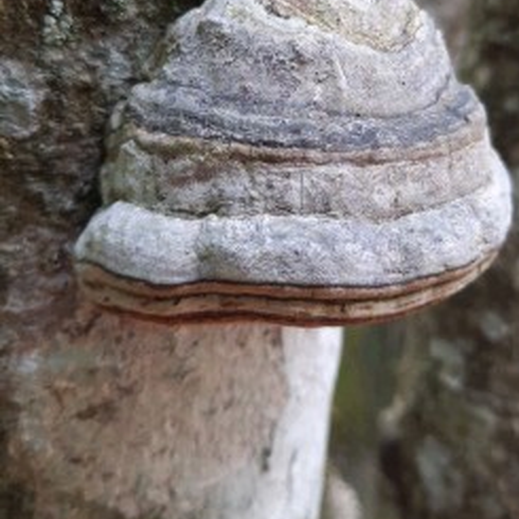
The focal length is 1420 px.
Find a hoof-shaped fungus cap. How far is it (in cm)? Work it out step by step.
Position in the image: (297, 155)
Edges: (85, 295), (445, 54)
Span in the image = sqrt((445 - 85)^2 + (295 - 54)^2) = 433 px
Real span ≈ 15.0 cm
Depth = focal length * real span / span in the image = 1420 * 15.0 / 433 = 49.2 cm
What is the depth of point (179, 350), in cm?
56.3
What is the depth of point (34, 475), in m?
0.56
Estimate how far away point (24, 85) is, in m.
0.51
